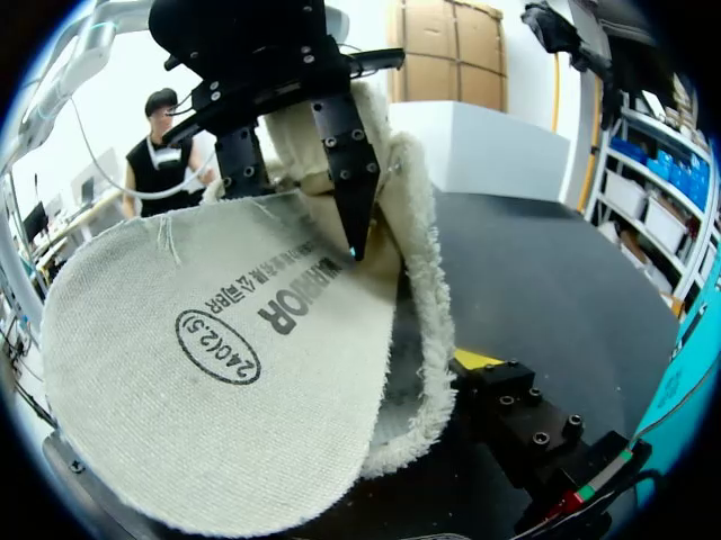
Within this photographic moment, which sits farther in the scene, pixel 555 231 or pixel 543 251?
pixel 555 231

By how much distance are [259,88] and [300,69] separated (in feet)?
0.064

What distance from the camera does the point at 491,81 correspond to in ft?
3.333

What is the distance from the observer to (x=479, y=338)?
12.7 centimetres

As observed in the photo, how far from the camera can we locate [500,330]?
0.426 feet

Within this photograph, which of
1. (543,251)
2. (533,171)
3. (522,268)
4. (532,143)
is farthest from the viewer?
(533,171)

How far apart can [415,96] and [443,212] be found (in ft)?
4.047

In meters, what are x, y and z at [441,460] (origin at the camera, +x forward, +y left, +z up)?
(0.071, -0.033, -0.080)

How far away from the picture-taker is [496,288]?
16.2cm

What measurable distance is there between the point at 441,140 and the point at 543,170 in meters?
0.217

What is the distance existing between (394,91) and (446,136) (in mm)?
1129

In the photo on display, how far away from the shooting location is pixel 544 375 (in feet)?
0.322

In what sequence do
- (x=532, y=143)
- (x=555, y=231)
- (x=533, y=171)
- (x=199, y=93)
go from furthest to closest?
(x=533, y=171) → (x=532, y=143) → (x=555, y=231) → (x=199, y=93)

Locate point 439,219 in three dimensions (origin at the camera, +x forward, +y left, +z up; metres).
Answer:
(0.255, -0.088, 0.053)

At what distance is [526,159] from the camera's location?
1.005ft

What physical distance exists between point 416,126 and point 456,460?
1.574 feet

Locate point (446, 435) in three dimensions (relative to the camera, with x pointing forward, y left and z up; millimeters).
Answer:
(80, -37, -73)

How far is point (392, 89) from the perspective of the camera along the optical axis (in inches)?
42.70

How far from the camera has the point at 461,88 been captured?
105.1cm

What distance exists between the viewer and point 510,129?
0.274 metres

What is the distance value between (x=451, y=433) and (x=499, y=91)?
1.793 metres

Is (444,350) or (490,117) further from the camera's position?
(490,117)

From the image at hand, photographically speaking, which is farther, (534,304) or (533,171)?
(533,171)
